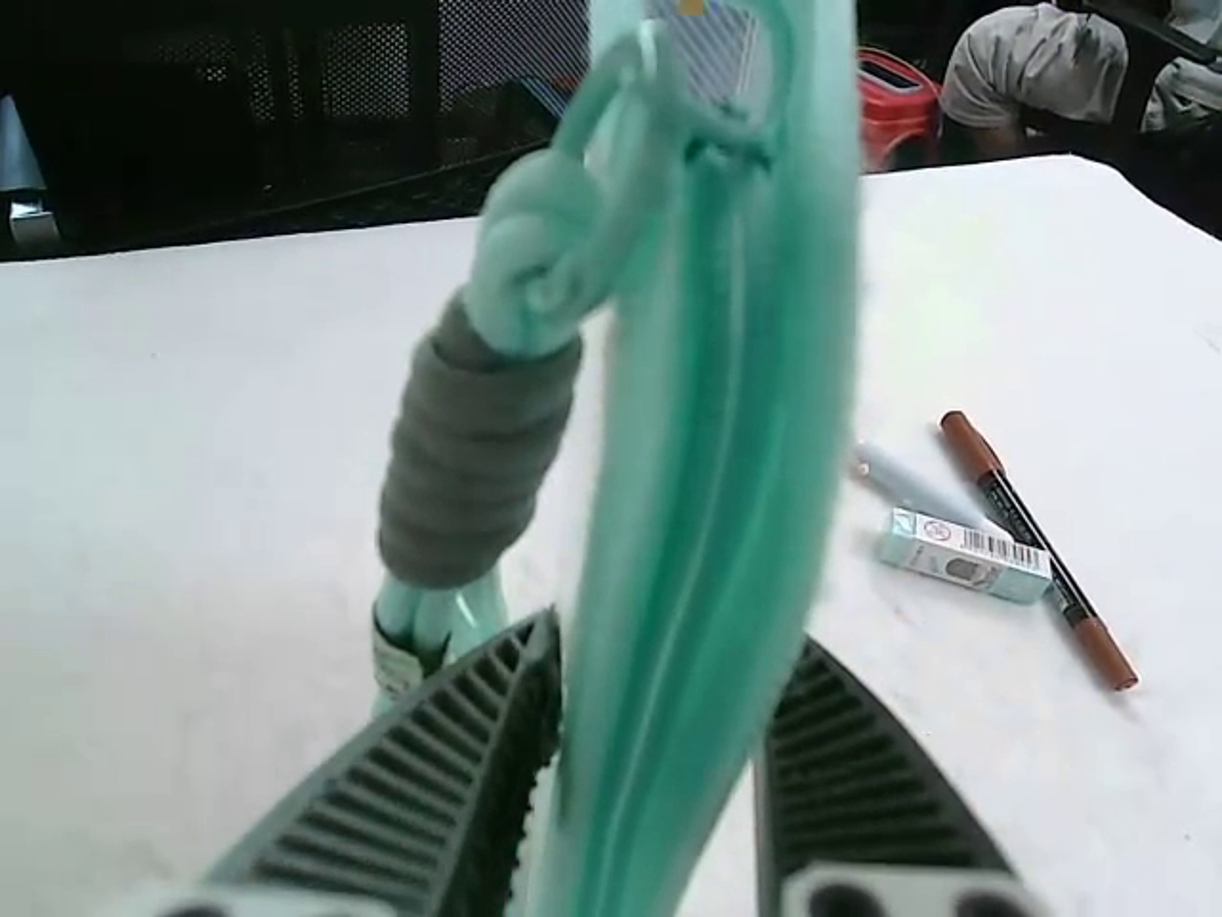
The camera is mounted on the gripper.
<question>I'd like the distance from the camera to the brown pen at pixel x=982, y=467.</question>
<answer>Approx. 37.2 cm</answer>
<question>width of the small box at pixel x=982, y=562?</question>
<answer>Approx. 2.1 cm</answer>
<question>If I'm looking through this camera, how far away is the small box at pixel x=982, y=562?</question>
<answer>Approx. 32.2 cm</answer>
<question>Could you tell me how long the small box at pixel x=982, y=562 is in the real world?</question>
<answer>Approx. 6.1 cm</answer>
